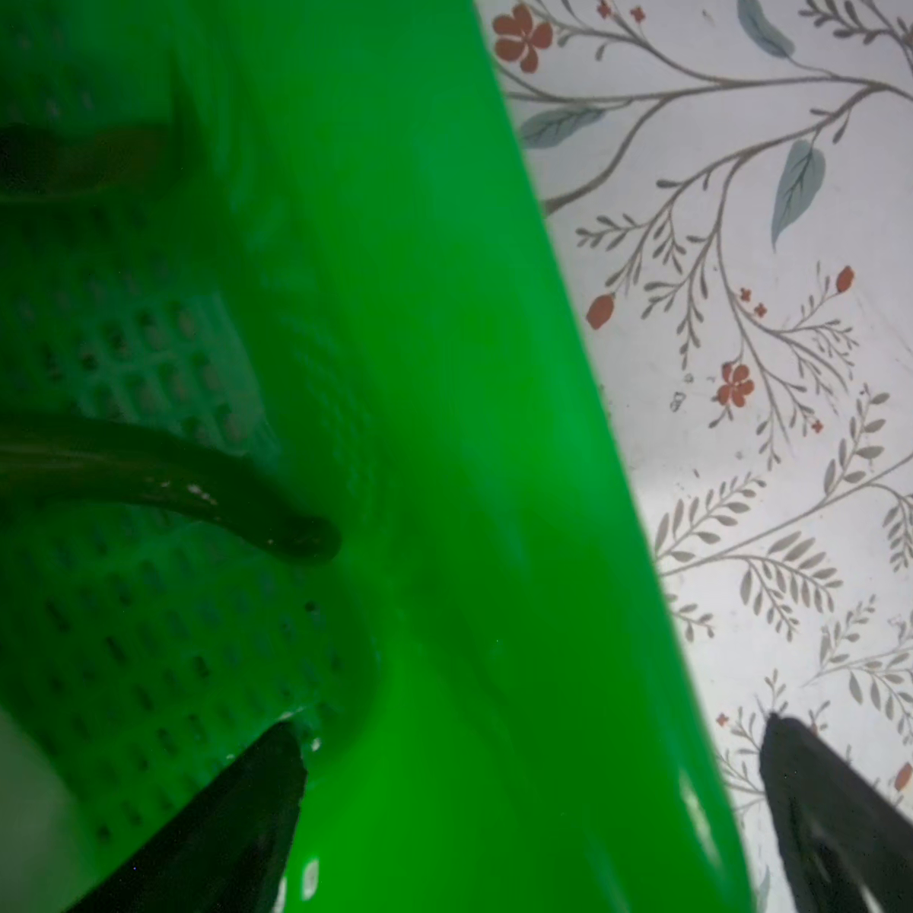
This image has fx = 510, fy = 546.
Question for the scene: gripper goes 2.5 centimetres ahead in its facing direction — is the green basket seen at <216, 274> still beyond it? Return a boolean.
true
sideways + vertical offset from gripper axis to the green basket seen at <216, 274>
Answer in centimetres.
To center the green basket seen at <216, 274> on the tool axis, the gripper moves 6.9 centimetres to the left and 7.1 centimetres up.
